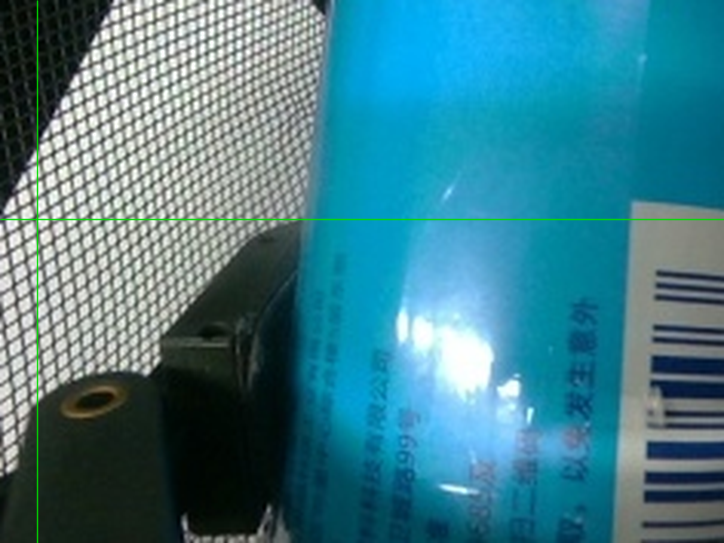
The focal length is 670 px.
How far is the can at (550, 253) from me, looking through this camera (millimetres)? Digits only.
57
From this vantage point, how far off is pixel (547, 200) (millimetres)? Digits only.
57
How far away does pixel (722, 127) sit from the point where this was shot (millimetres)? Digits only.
56
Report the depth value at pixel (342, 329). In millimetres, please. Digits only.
67
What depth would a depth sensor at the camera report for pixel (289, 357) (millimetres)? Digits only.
77
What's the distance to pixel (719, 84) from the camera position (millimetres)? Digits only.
56
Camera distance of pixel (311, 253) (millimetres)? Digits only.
73
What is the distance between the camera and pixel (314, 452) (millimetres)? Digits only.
69
